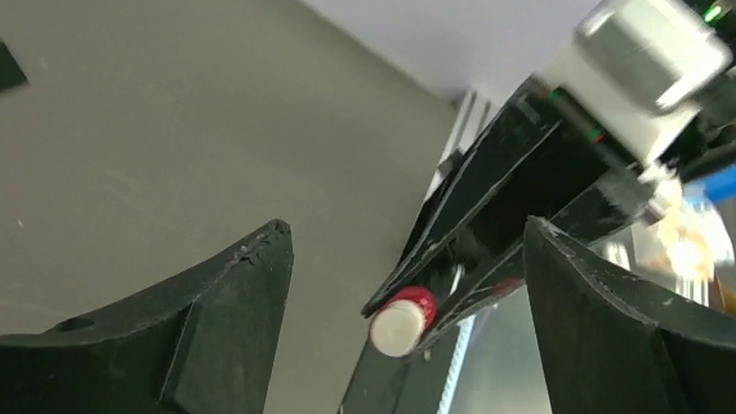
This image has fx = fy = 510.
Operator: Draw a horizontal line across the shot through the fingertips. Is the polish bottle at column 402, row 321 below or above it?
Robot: below
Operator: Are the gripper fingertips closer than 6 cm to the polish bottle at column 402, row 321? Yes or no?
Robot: yes
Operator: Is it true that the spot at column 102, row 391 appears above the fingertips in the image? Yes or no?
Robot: no
